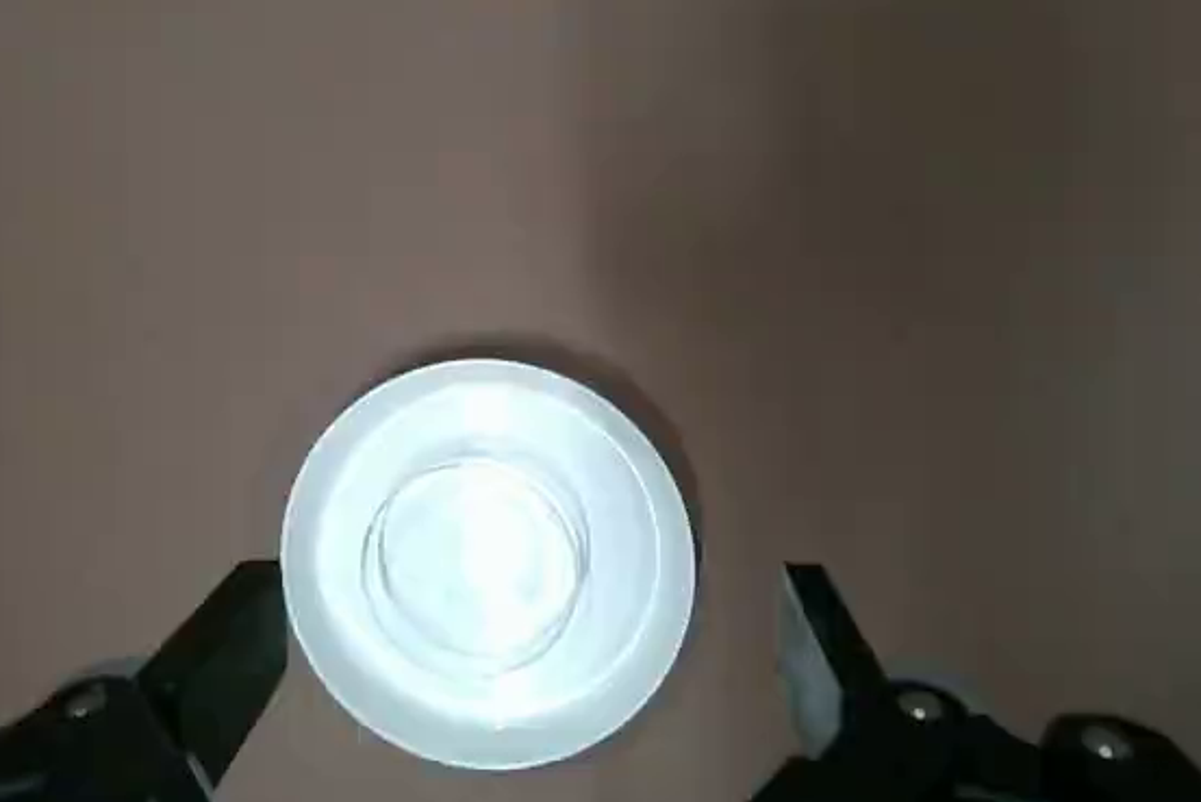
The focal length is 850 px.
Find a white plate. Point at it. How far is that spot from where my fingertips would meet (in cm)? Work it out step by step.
Where the fingertips would meet: pixel (536, 576), depth ≈ 15.6 cm
White plate: pixel (487, 540), depth ≈ 38.9 cm
Forward = object depth − fingertip depth = 38.9 − 15.6 = 23.3 cm
Right of the fingertips ≈ -3.5 cm
Down from the fingertips ≈ 5.9 cm
Distance = √(forward² + right² + down²) = √(23.3² + (-3.5)² + 5.9²) = 24.3 cm
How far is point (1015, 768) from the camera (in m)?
0.093
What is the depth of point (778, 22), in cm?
37.0
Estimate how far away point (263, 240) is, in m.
0.392
